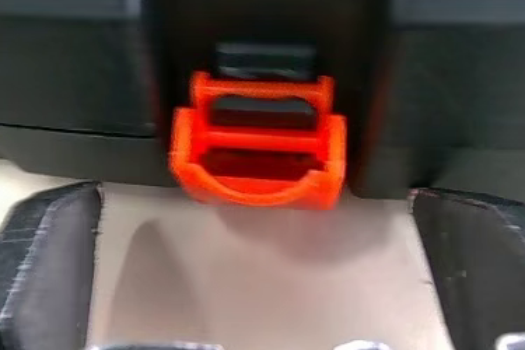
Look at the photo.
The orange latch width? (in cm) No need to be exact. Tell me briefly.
Just about 3 cm.
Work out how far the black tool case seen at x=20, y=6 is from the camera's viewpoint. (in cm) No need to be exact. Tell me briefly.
It's roughly 8 cm from the lens.
